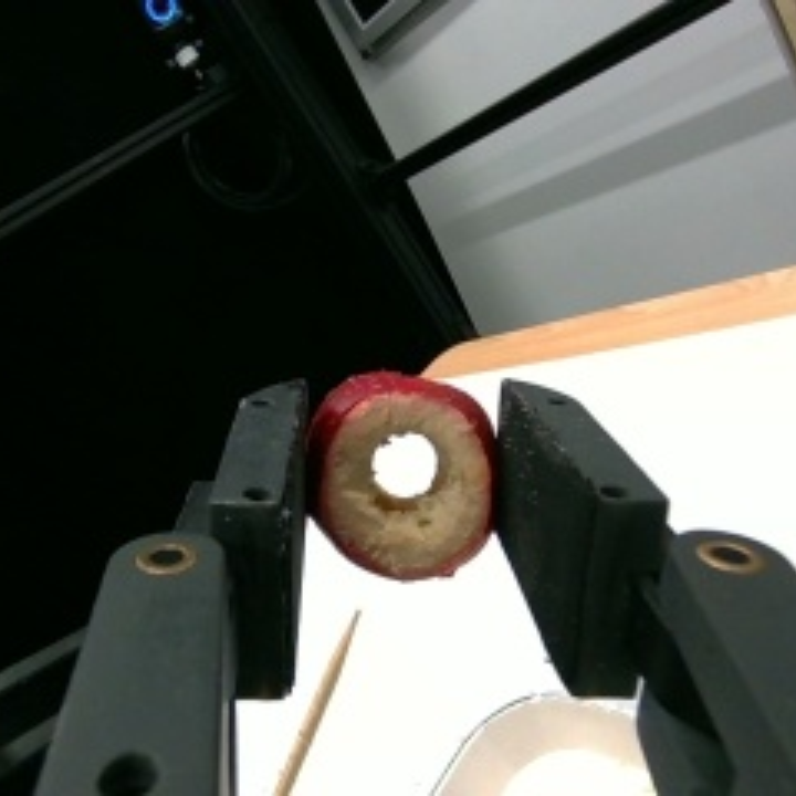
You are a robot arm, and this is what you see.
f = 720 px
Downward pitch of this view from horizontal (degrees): 19
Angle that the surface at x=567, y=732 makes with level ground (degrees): 70
